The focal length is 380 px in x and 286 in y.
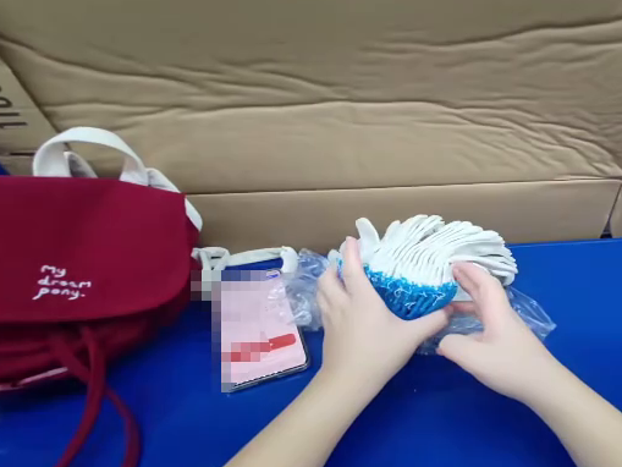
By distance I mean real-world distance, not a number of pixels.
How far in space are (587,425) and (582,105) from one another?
40.0cm

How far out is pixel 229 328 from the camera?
489mm

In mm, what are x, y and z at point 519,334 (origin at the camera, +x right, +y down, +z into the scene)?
(149, 97, 253)

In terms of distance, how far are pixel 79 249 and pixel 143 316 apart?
0.101 meters

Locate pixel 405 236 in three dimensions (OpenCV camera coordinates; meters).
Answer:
(0.098, 0.003, 0.388)

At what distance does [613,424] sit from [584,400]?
2.2cm

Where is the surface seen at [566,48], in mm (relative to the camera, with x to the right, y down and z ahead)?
(250, -246, 322)

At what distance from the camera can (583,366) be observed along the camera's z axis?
0.334m

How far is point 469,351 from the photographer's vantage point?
0.837ft

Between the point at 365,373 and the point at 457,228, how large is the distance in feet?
0.628

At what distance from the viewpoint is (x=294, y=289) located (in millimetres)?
438

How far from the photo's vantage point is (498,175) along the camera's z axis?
445 millimetres

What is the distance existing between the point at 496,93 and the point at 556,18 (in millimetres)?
102

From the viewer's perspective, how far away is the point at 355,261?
13.01 inches

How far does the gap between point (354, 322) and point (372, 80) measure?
31.9 cm

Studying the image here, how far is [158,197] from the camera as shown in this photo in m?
0.475

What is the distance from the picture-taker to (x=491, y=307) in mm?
271

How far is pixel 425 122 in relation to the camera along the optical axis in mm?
412
